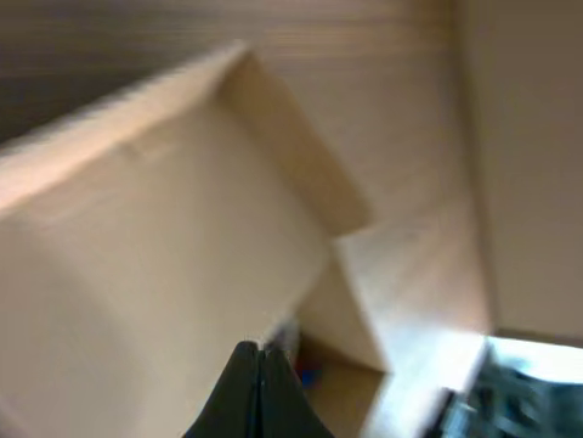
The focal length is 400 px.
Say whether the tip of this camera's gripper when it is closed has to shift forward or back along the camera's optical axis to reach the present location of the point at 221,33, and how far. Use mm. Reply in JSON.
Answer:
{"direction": "forward", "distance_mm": 229}

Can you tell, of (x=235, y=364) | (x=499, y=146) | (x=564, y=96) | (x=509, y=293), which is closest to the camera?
(x=235, y=364)

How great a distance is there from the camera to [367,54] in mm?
514

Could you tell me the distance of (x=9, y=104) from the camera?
20.4 centimetres

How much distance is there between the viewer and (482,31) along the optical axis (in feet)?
2.67

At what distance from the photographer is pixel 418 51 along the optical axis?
0.64m

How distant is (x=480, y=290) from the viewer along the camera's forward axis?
0.87 metres

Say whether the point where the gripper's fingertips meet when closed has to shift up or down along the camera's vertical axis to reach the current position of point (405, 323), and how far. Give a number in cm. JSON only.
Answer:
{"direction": "down", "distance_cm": 11.6}

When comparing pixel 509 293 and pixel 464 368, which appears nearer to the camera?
pixel 464 368

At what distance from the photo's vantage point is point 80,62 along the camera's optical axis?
0.23 m

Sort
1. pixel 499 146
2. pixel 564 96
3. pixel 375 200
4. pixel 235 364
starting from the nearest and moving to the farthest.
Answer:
pixel 235 364
pixel 375 200
pixel 564 96
pixel 499 146

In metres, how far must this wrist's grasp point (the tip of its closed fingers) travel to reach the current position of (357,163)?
0.41

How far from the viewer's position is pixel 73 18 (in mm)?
231

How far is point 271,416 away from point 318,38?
0.44 meters

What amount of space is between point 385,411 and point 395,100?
42.7cm

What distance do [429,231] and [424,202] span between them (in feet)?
0.17

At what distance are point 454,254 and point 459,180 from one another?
0.473ft

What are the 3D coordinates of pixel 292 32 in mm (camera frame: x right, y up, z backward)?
(0, 187, -396)

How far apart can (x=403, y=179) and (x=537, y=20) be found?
46.9 cm

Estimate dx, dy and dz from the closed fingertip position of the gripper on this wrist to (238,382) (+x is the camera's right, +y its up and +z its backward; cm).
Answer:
(-0.2, 0.4, 2.4)

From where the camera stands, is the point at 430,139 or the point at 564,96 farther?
the point at 564,96

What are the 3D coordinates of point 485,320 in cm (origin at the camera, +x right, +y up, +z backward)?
(42.7, -22.5, -89.8)

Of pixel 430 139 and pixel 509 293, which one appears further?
pixel 509 293

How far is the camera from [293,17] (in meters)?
0.40

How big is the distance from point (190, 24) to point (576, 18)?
2.498 ft

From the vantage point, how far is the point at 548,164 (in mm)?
827

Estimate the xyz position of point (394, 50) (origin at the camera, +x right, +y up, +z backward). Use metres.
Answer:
(0.146, 0.241, -0.574)
